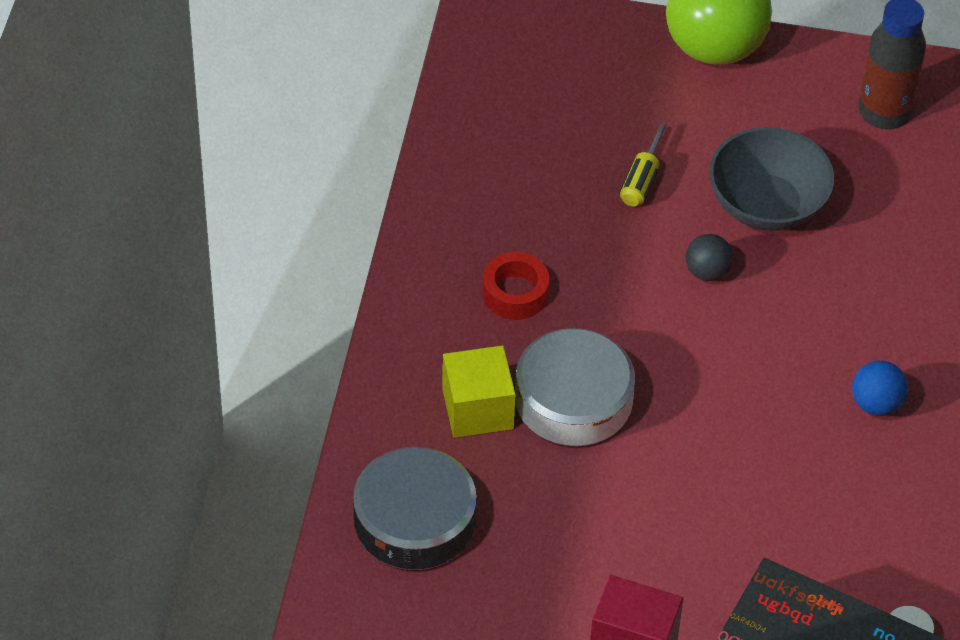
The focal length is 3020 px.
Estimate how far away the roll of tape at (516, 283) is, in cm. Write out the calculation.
Physical span ~ 5.2 cm
Edge pixels: (516, 252), (516, 319)
Apparent span = 319 - 252 = 67 px
Depth = focal length * physical span / apparent span = 3020 * 5.2 / 67 = 234.4 cm
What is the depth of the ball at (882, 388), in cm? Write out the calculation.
Physical span ~ 3.9 cm
Edge pixels: (852, 388), (907, 388)
Apparent span = 907 - 852 = 55 px
Depth = focal length * physical span / apparent span = 3020 * 3.9 / 55 = 214.1 cm
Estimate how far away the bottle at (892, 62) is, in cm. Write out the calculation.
Physical span ~ 4.1 cm
Edge pixels: (867, 58), (921, 68)
Apparent span = sqrt((921 - 867)**2 + (68 - 58)**2) = 55 px
Depth = focal length * physical span / apparent span = 3020 * 4.1 / 55 = 225.1 cm
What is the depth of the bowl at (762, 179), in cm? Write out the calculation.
Physical span ~ 9.2 cm
Edge pixels: (710, 179), (833, 179)
Apparent span = 833 - 710 = 123 px
Depth = focal length * physical span / apparent span = 3020 * 9.2 / 123 = 225.9 cm
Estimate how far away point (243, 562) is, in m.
2.935
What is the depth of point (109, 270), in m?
2.392
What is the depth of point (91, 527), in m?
2.477
